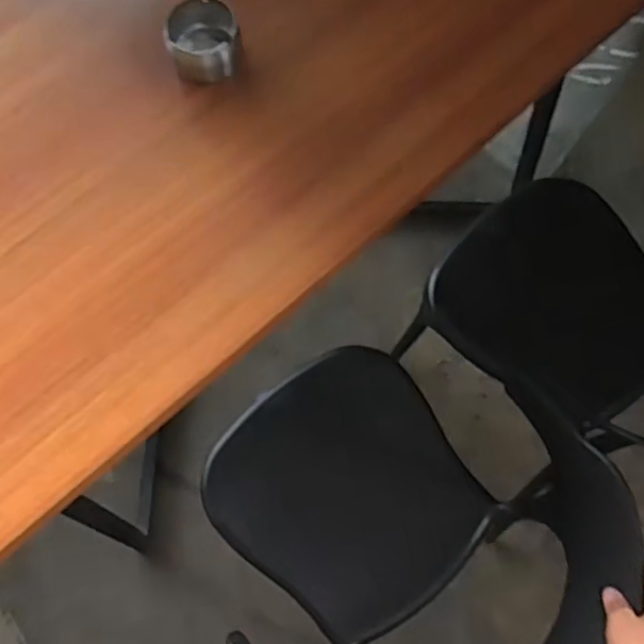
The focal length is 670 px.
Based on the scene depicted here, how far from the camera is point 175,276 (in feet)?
2.283

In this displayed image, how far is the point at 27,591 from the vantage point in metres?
1.269

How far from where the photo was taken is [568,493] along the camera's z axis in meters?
0.741

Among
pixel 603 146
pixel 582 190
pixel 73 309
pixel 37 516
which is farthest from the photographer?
pixel 603 146

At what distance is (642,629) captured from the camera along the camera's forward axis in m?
0.591

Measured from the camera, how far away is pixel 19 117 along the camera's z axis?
29.30 inches

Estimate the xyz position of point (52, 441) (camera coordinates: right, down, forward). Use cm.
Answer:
(-26.1, 11.5, 64.3)

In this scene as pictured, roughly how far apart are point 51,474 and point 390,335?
3.163 ft

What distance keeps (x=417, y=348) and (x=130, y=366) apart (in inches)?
37.12

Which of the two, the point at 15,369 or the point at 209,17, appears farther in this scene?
the point at 209,17

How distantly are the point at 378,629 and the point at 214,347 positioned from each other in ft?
1.513

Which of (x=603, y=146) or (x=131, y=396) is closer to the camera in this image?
(x=131, y=396)

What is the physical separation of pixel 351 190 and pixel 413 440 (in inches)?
14.47

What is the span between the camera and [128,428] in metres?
0.654

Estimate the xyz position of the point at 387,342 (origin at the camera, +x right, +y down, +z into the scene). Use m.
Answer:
(0.147, 0.045, 1.500)

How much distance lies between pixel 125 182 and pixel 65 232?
0.084 m

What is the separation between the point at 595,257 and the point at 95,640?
1141 mm

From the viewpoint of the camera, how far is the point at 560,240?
1.095 m

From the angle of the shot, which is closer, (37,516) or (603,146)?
(37,516)

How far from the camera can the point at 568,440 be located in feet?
2.424

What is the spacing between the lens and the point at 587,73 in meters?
1.195

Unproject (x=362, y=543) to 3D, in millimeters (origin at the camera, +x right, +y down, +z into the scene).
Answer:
(52, 287, 873)

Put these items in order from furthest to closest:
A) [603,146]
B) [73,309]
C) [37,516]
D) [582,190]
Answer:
[603,146]
[582,190]
[73,309]
[37,516]
